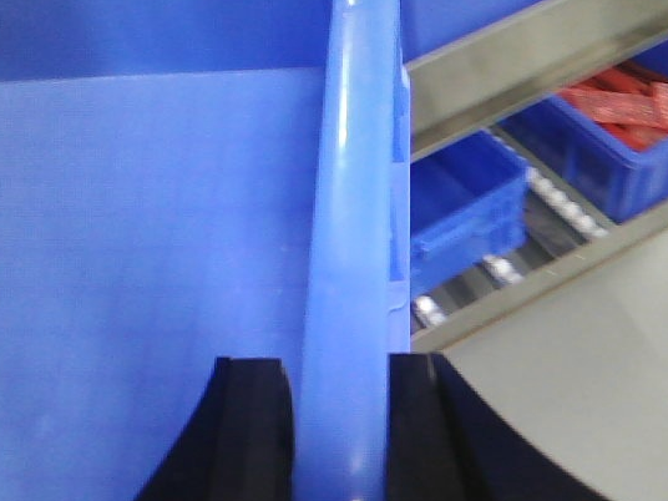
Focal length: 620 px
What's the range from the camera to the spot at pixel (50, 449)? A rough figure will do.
Approximately 27 centimeters.
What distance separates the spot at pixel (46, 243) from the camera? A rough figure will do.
Approximately 32 centimeters.
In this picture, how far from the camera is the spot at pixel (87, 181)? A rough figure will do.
Approximately 33 centimeters.
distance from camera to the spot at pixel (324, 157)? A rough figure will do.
Approximately 14 centimeters.
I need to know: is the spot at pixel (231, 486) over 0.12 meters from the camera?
No.
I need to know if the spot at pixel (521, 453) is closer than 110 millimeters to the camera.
Yes.
